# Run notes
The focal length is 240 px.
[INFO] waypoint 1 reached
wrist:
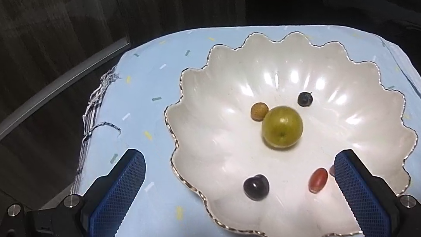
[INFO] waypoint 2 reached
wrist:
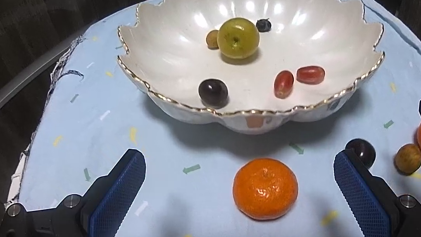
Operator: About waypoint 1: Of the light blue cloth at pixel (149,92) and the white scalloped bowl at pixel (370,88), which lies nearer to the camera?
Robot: The white scalloped bowl is closer.
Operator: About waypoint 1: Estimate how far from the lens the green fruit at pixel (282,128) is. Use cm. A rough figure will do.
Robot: The depth is 25 centimeters.
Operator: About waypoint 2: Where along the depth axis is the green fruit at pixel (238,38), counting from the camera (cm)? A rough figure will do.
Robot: 25 centimeters from the camera.
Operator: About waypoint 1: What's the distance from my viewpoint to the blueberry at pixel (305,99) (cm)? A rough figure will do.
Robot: The depth is 32 centimeters.
